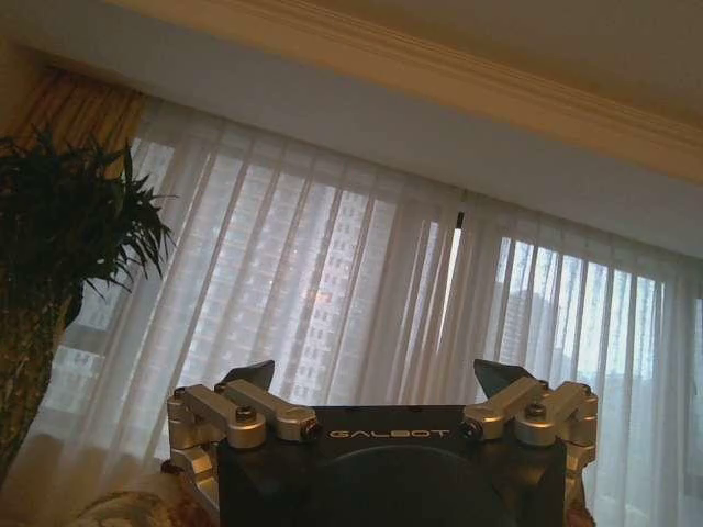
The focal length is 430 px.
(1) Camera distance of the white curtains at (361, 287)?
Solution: 243 cm
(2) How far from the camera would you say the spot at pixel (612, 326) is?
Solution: 260 cm
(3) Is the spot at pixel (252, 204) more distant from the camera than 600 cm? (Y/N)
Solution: N
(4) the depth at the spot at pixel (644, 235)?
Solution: 239 cm
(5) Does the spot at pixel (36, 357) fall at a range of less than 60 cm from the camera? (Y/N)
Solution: N
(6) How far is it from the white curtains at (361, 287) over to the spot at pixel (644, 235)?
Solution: 160 cm
